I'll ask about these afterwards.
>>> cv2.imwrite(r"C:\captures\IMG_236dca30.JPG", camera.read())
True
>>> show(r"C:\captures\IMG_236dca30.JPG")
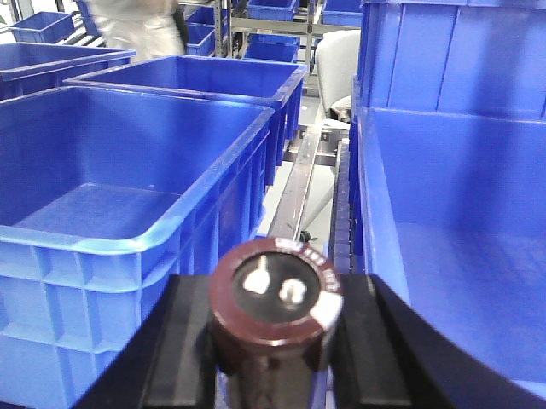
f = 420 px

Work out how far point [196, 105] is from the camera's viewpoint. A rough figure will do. Looks like 61 cm.
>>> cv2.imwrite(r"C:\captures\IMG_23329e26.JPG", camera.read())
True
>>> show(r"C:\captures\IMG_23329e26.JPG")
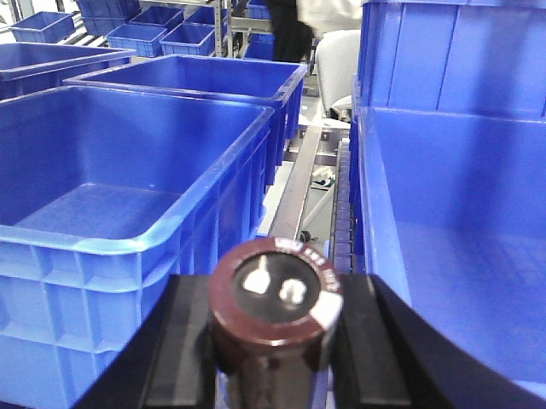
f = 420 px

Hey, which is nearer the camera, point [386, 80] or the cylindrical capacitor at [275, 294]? The cylindrical capacitor at [275, 294] is nearer.
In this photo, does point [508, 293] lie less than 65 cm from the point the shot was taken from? yep
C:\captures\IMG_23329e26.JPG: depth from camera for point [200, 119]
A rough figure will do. Roughly 62 cm.
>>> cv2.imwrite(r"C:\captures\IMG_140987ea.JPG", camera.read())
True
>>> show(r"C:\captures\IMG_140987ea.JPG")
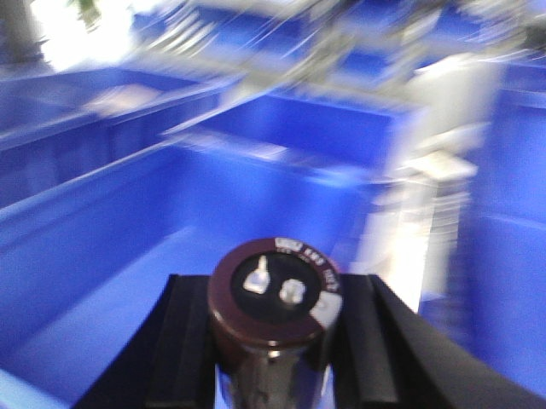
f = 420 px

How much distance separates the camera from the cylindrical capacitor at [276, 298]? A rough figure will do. Estimated at 9 cm.
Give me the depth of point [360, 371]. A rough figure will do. 8 cm, roughly.
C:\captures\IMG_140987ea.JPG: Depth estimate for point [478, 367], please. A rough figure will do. About 7 cm.
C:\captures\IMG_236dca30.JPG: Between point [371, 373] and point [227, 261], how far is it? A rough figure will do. The distance is about 4 cm.
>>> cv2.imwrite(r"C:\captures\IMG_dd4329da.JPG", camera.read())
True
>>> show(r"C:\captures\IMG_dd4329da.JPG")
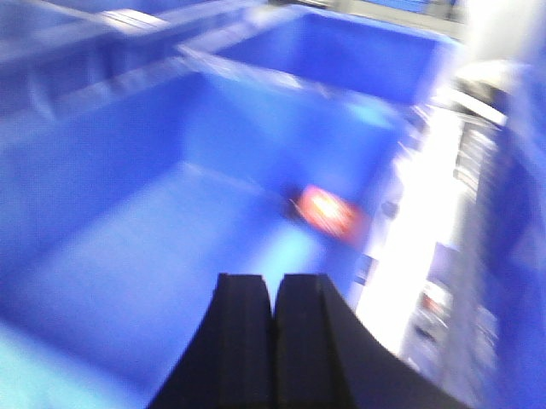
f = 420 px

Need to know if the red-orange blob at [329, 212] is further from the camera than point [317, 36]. nope
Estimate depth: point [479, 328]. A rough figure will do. 43 cm or so.
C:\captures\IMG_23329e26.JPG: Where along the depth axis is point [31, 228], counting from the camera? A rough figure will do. 56 cm, roughly.
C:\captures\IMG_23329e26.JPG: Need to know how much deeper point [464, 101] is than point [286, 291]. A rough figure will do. My estimate is 47 cm.
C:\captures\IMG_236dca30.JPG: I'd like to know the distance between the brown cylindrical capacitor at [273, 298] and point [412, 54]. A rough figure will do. Best guess: 54 cm.
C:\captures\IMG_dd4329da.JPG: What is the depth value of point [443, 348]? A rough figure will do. 41 cm or so.
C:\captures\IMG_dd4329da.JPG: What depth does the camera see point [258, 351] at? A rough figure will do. It's roughly 8 cm from the lens.
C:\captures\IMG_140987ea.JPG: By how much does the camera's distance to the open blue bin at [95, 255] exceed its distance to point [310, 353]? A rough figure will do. About 40 cm.
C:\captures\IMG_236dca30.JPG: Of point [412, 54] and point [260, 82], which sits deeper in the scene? Looks like point [260, 82].
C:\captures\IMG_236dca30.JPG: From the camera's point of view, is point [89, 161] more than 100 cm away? nope
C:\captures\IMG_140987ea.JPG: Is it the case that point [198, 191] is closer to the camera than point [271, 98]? yep
